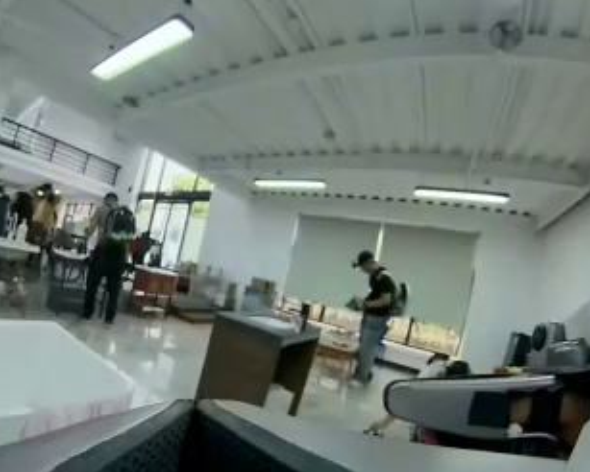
What's the camera depth reading for the point at (x=220, y=165) (feet)? Round it.

Looks like 16 feet.

Checking: how far is the point at (x=102, y=173) from my camera right now (feet)? Round it.

I'd estimate 18 feet.

Camera-to-point at (x=377, y=169) range (feet)? Round it.

Roughly 13 feet.

